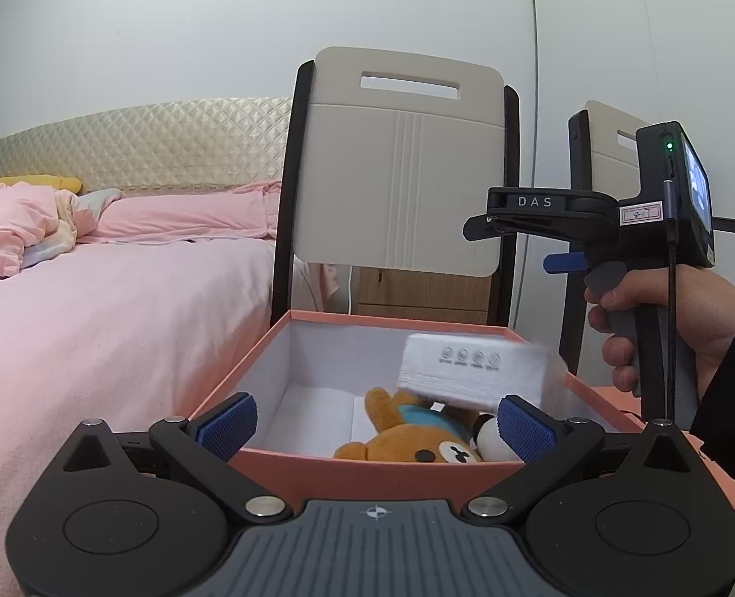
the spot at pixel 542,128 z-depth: 1288 mm
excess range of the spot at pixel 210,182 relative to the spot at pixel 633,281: 1017 mm
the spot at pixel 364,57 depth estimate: 493 mm
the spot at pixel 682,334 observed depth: 152 mm
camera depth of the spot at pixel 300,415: 435 mm
